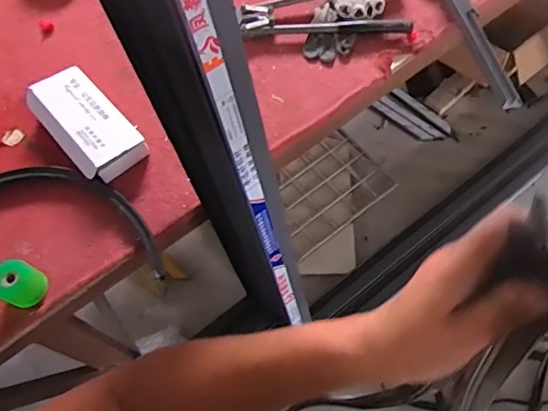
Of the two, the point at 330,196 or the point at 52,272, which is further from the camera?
the point at 330,196

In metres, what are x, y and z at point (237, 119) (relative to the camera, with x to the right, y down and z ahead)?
(-0.039, -0.092, 0.551)

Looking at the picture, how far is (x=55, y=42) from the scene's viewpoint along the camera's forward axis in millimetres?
1062

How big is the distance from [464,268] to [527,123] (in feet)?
5.88

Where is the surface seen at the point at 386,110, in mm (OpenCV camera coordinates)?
(401, -335, 1821)

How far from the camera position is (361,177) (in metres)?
1.71

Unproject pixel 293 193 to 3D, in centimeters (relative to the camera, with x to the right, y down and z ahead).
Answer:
(6.6, -4.1, 171.8)

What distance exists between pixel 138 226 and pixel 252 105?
0.35 m

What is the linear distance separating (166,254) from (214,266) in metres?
0.15

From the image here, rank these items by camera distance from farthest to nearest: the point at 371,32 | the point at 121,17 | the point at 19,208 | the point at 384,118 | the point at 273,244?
the point at 384,118 > the point at 371,32 > the point at 19,208 > the point at 273,244 > the point at 121,17

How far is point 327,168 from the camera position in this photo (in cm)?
173.8

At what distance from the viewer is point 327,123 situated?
0.93 metres

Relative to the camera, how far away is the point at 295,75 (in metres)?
0.96

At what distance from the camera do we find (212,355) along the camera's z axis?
0.38 m

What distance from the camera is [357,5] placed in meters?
0.98

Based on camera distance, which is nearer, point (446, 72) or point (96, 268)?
point (96, 268)

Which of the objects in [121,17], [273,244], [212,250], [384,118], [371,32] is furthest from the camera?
[384,118]

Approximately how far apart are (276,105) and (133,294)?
3.050ft

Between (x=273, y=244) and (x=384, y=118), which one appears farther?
(x=384, y=118)

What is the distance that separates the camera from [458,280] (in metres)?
0.27

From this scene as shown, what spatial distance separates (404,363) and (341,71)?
0.75 metres

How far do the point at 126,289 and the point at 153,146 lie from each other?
0.82 meters

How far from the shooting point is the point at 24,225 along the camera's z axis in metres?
0.86
